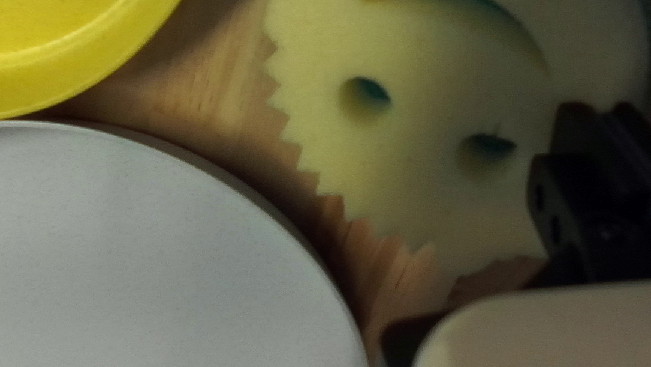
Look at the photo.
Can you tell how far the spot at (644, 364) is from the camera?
approx. 6.9 centimeters

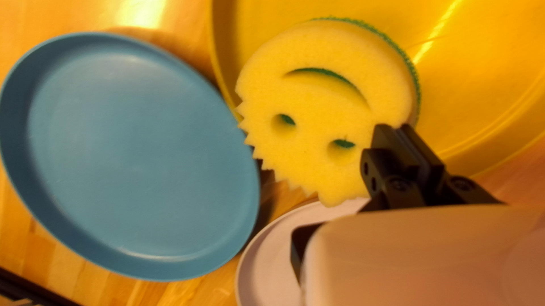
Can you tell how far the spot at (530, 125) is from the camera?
approx. 21.7 centimeters

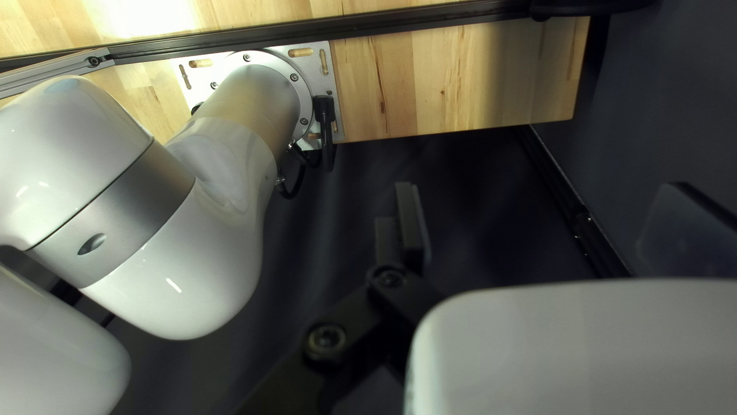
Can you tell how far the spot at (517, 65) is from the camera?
approx. 46.9 centimeters

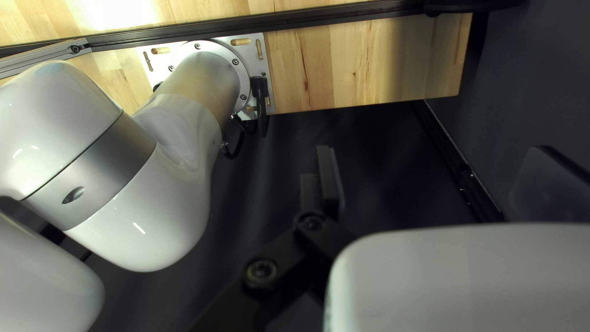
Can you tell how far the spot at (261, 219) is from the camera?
approx. 66.6 centimeters

